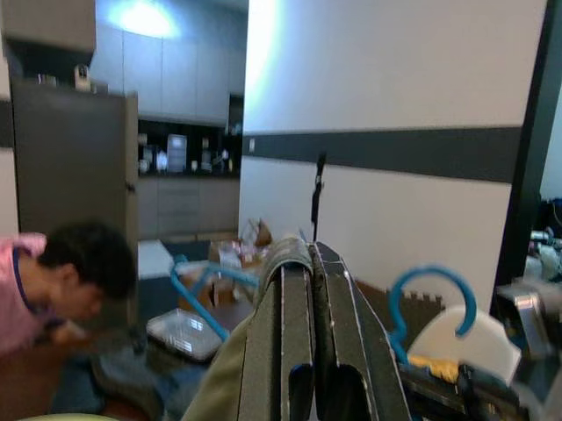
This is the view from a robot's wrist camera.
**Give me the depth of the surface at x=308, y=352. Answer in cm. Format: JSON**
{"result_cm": 6.6}

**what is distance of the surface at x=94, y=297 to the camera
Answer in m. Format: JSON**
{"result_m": 0.817}

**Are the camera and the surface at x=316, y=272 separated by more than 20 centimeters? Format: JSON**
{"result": false}

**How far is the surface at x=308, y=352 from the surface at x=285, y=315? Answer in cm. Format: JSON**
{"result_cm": 0.9}

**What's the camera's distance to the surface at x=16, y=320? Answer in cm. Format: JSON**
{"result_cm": 78.4}

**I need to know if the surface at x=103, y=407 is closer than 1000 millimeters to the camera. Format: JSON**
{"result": true}

